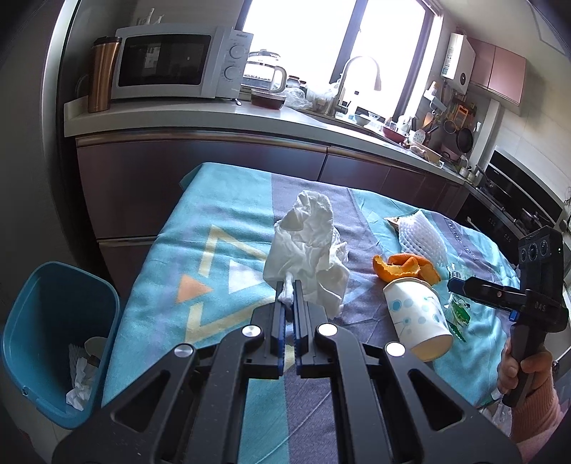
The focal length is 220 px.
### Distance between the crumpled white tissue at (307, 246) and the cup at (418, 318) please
13.2 cm

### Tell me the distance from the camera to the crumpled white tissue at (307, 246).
13.7 cm

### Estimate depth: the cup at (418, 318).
16.5 cm

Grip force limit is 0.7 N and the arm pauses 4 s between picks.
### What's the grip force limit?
0.7 N

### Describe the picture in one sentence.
A black gripper reaches over a table with a patterned blue cloth holding crumpled white material, an orange item and a pale cylindrical object, with a blue bin at the left and a kitchen counter behind.

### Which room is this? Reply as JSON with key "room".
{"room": "kitchen"}

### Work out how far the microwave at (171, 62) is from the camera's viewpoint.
42.8 cm

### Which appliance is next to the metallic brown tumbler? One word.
Microwave

